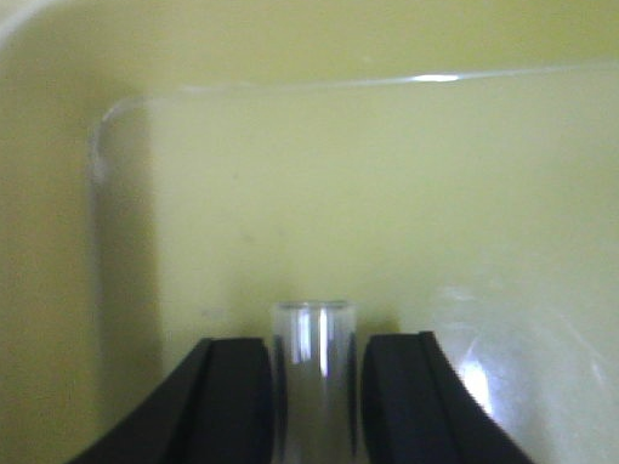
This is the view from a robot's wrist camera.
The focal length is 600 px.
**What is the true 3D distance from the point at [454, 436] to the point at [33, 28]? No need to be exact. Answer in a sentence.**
Measured point to point, the point at [454, 436] and the point at [33, 28] are 106 mm apart.

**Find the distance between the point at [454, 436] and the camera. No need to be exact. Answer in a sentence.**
In this image, the depth of the point at [454, 436] is roughly 80 mm.

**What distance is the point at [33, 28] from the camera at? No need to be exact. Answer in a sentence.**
The distance between the lens and the point at [33, 28] is 118 mm.

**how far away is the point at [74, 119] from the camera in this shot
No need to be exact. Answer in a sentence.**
The point at [74, 119] appears at a camera distance of 136 mm.

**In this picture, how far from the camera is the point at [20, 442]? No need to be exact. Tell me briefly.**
The depth of the point at [20, 442] is 112 mm.

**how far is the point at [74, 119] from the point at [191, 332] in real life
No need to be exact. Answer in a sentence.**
The vector from the point at [191, 332] to the point at [74, 119] has a length of 55 mm.

